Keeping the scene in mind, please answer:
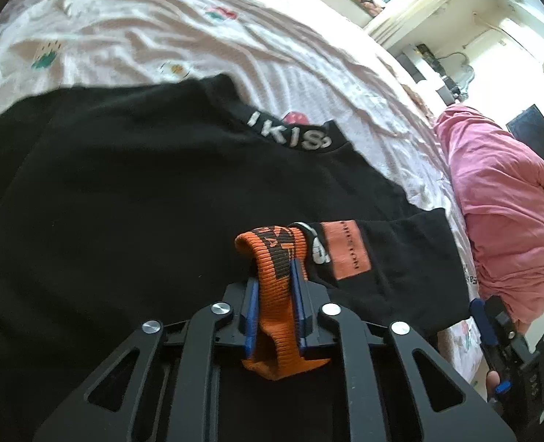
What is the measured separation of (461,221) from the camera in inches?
17.38

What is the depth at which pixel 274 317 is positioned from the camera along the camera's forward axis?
103 mm

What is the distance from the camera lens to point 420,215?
0.797ft

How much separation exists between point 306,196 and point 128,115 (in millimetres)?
140

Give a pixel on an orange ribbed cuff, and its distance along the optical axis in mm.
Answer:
(275, 271), 106 mm

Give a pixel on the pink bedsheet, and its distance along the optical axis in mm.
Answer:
[164, 37], 160 mm

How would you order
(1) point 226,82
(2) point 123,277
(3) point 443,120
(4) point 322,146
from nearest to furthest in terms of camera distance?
1. (2) point 123,277
2. (1) point 226,82
3. (4) point 322,146
4. (3) point 443,120

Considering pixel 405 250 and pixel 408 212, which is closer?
pixel 405 250

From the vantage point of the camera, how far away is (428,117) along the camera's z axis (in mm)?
737

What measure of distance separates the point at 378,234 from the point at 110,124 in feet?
0.77

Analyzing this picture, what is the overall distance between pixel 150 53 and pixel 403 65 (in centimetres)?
324.7

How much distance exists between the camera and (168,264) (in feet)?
0.34

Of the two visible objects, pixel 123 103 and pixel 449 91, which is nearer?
pixel 123 103

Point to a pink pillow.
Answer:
(510, 213)

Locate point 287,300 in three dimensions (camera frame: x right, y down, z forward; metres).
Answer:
(0.007, 0.039, 0.106)

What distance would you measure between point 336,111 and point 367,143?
62 mm

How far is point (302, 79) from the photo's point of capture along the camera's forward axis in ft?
0.85

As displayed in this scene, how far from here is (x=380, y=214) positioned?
0.712 ft

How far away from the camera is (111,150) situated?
3.92 inches

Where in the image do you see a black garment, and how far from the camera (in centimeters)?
(146, 198), 10.8 centimeters

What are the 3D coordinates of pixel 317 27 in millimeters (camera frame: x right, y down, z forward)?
(125, -533, 445)
